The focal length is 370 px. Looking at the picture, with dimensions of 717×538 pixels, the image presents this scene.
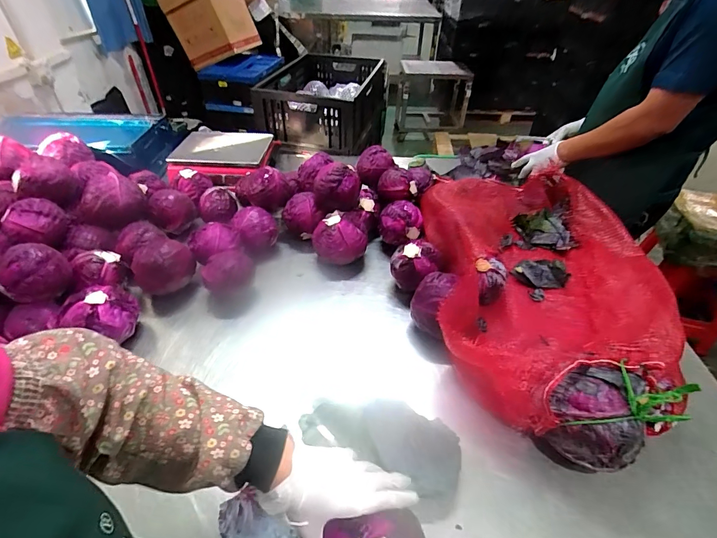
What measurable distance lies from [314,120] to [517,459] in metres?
1.277

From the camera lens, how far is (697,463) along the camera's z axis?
61.1 cm

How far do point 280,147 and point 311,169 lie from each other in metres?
0.534

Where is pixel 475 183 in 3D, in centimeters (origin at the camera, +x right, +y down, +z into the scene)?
(32.9, -24.0, 104.4)

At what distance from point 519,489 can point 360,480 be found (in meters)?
0.300

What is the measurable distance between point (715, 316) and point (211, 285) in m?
2.029

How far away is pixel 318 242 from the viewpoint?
0.913 m

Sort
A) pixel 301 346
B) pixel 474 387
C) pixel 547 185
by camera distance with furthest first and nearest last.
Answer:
pixel 547 185 → pixel 301 346 → pixel 474 387

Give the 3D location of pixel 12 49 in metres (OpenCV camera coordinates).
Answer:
(-1.353, -0.855, 1.450)

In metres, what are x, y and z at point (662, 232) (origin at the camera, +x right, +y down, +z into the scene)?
(1.233, -0.149, 1.506)

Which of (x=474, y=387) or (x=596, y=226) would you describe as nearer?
(x=474, y=387)

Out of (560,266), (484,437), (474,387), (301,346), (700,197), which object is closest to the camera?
(484,437)

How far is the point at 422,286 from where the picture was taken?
2.472ft

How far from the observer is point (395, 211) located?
953mm

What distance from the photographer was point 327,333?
2.713ft

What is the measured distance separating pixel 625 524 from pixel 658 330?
0.962ft

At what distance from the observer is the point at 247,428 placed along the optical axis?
0.391 m

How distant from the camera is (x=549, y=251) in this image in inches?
39.76

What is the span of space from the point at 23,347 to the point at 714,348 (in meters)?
2.337

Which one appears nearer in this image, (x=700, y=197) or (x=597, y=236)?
(x=597, y=236)

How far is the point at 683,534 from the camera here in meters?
0.538

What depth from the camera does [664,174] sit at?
3.387 feet

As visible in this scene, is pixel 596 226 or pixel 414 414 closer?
pixel 414 414
